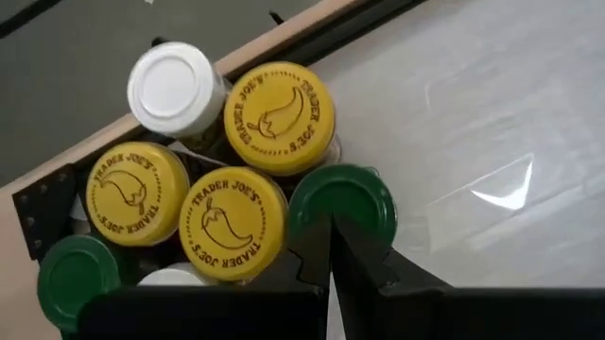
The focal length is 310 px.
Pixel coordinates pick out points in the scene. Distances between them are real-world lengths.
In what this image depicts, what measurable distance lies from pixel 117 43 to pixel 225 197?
3.946ft

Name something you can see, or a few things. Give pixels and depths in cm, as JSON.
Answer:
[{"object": "spice jars", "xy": [237, 190], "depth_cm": 13.4}]

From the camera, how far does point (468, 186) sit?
222 mm

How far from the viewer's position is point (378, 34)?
9.60 inches

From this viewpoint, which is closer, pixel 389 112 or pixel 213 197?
pixel 213 197

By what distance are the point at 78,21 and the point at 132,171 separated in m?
1.324

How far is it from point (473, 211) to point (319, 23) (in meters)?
0.183

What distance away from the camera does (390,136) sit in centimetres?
23.5

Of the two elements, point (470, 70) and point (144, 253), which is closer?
point (144, 253)

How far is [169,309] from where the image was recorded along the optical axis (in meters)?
0.034

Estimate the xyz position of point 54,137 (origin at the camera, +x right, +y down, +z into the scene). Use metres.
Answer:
(-0.872, -0.124, 1.056)

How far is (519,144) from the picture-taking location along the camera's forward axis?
21.8 cm

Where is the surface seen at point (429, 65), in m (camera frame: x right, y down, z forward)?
(0.096, -0.083, 0.235)

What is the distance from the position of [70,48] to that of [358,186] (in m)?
1.370

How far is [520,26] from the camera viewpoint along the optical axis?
0.226 m

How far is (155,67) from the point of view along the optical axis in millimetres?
147

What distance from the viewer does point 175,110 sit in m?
0.144

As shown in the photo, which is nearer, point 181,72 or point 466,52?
point 181,72
